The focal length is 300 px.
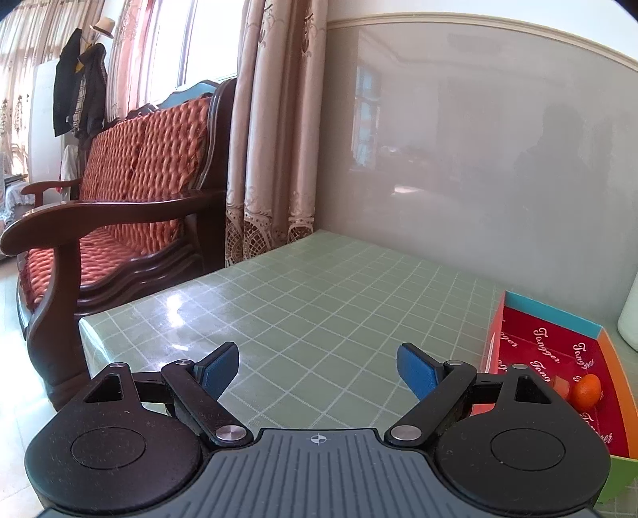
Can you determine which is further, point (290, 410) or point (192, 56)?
point (192, 56)

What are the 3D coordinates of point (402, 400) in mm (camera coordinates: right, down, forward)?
(72, 107, 231)

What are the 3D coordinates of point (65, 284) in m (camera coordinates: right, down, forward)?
(-0.495, 0.018, 0.427)

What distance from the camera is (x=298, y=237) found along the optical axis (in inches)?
26.71

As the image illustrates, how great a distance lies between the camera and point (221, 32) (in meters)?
0.850

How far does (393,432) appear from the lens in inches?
2.39

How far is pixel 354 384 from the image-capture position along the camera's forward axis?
0.245 m

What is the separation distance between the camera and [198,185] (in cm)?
69.1

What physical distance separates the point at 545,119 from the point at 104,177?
1622mm

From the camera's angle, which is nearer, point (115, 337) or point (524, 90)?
point (115, 337)

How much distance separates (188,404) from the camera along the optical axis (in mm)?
69

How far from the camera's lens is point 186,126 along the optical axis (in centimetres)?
71.4

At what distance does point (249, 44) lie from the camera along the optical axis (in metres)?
0.499

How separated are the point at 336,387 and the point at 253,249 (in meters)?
0.467

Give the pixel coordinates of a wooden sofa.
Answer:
[120,199]

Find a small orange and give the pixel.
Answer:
(586, 393)

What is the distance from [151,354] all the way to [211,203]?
1.661ft

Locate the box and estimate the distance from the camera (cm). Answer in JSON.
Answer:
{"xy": [554, 319], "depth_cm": 28.6}

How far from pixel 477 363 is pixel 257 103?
600 mm

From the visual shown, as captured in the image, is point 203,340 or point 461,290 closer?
point 203,340
